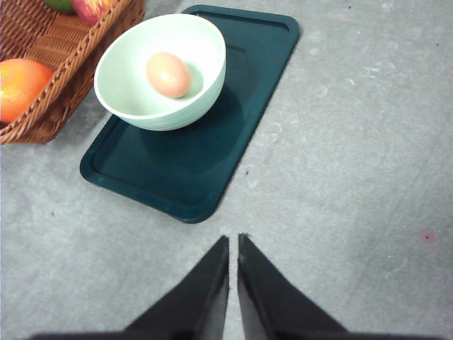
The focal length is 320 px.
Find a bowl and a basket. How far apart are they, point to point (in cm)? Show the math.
Bowl: pixel (123, 88), depth ~ 32.8 cm
Basket: pixel (44, 35), depth ~ 45.3 cm
Gap in the image plane ~ 18.7 cm
Depth gap = 45.3 - 32.8 = 12.5 cm
Straight-line distance = sqrt(gap in the image plane**2 + depth gap**2) = sqrt(18.7**2 + 12.5**2) = 22.5 cm
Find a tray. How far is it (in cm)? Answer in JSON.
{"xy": [178, 171], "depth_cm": 32.0}
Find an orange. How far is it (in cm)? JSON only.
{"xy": [24, 77], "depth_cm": 33.9}
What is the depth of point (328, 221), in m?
0.274
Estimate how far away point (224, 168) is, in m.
0.309
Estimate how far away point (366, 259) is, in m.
0.255
